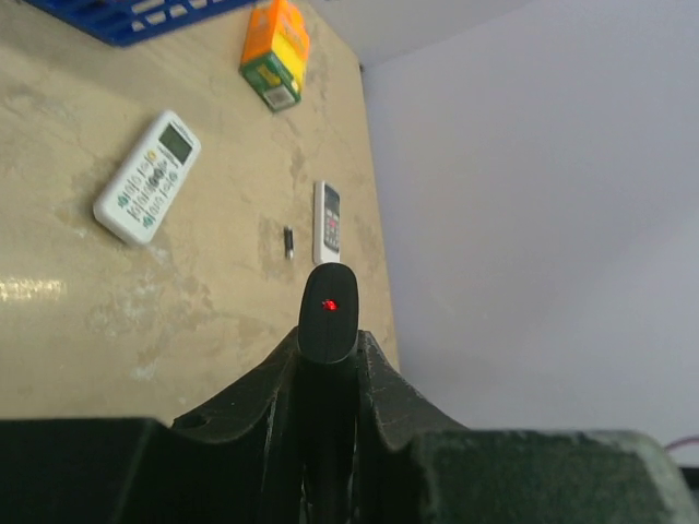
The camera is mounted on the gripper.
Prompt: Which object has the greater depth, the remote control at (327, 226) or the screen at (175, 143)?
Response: The remote control

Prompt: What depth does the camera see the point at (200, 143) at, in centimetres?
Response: ~44.3 cm

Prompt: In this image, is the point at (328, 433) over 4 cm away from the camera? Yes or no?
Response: Yes

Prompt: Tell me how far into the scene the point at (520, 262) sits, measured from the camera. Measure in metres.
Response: ~0.775 m

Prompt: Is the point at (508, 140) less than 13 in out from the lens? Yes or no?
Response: No

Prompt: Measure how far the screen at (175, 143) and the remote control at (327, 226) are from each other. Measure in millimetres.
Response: ~276 mm

